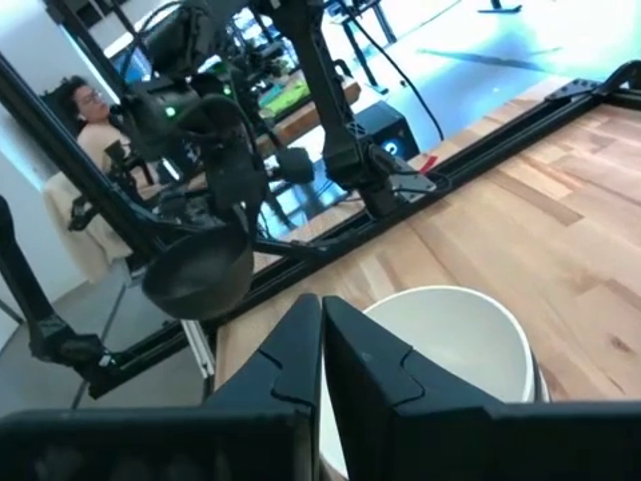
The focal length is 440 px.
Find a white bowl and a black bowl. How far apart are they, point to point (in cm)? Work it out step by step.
White bowl: pixel (458, 328), depth ≈ 31.9 cm
Black bowl: pixel (198, 258), depth ≈ 60.4 cm
Difference across the image ≈ 25.5 cm
Depth difference = 60.4 − 31.9 = 28.5 cm
Distance = √(difference across the image² + depth difference²) = √(25.5² + 28.5²) = 38.2 cm
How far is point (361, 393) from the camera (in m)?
0.075
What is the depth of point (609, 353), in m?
0.378
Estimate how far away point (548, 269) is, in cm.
48.5
